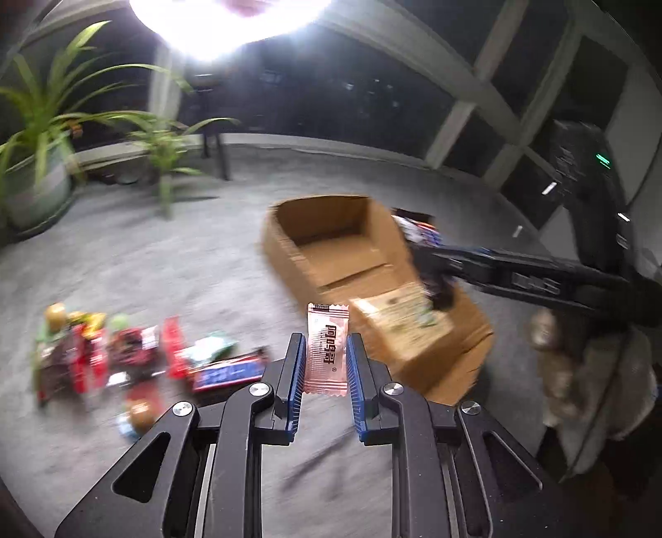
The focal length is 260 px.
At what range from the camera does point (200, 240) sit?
0.276 meters

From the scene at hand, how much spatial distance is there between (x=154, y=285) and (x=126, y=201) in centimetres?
16.9

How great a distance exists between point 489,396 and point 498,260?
268 mm

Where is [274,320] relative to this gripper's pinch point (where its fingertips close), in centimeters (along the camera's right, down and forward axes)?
(-5.0, 1.0, 11.4)

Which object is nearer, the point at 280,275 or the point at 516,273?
the point at 516,273

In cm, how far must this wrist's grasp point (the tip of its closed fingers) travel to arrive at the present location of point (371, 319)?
11.5

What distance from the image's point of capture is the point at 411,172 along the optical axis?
72.9 centimetres

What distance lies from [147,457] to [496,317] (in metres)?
0.495

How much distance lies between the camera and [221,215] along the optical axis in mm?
317

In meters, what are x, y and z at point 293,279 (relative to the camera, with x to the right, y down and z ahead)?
(-0.030, 0.005, 0.235)

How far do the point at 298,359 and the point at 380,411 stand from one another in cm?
4.1

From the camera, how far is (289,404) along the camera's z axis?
7.4cm

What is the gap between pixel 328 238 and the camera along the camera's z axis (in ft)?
1.135

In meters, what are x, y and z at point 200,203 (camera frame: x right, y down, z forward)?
(-0.178, -0.100, 0.318)

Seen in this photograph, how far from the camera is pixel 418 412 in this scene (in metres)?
0.065

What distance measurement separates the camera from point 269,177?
42.0 cm

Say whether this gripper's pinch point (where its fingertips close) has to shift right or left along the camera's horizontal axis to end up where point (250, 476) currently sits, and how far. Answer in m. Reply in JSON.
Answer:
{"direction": "left", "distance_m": 0.017}

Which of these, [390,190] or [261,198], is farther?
[390,190]

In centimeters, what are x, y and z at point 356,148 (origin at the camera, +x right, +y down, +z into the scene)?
(8.4, -35.5, 65.3)

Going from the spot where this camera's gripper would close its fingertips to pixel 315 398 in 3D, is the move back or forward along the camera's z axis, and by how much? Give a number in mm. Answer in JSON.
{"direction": "forward", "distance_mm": 74}

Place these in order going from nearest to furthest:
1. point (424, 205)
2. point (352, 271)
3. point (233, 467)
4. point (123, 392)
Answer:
point (233, 467) < point (123, 392) < point (352, 271) < point (424, 205)

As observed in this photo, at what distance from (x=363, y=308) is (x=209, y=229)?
208 millimetres

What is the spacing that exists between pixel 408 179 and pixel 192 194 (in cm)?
58.0

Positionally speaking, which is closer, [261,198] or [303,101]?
[261,198]

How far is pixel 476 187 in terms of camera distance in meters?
1.046

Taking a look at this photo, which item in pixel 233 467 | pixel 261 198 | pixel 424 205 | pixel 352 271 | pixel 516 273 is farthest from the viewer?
pixel 424 205

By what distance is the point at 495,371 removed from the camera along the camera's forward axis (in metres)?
0.294
